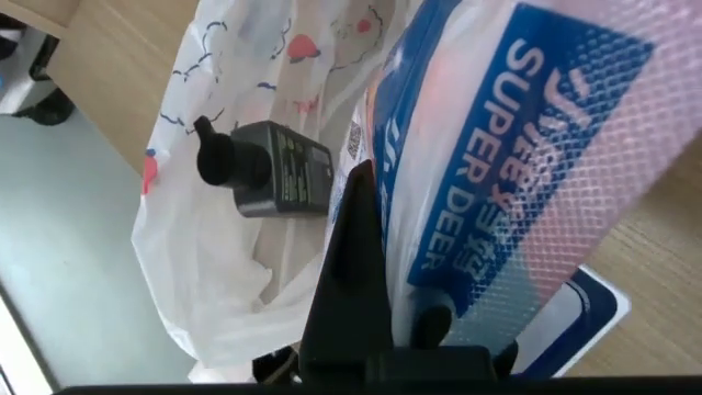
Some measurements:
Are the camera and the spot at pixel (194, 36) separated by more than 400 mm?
no
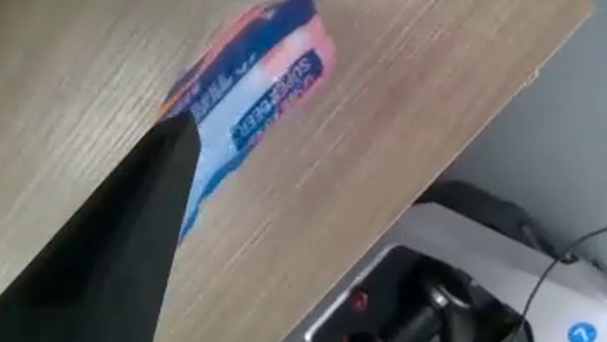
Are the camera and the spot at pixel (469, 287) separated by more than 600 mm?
yes
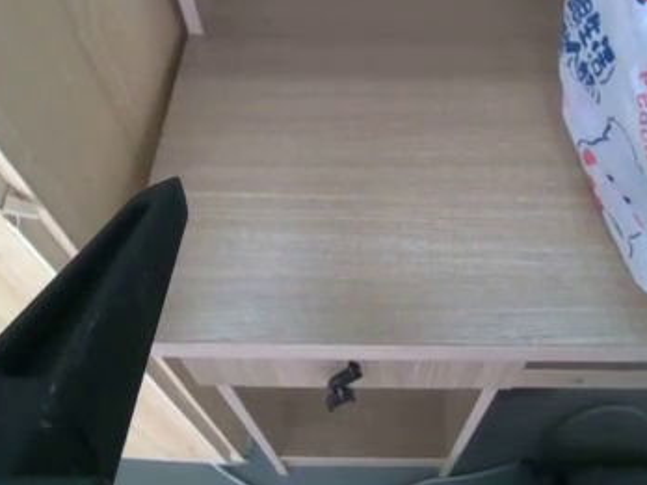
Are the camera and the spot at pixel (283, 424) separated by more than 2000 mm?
no
